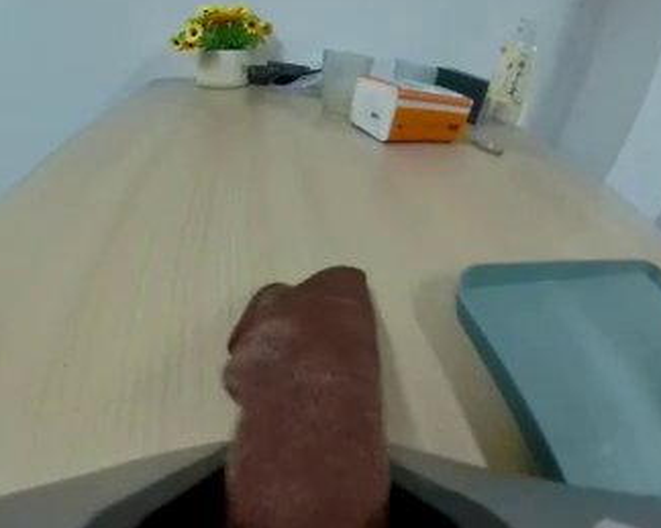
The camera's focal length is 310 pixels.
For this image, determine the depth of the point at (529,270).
0.217 m.

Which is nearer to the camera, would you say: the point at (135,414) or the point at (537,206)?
The point at (135,414).

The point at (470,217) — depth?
0.284 m.

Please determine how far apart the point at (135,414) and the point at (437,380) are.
0.136 m.

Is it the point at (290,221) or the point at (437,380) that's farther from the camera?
The point at (290,221).

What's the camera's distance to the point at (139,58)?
0.608 m.

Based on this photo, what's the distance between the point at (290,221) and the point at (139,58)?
0.758 m.

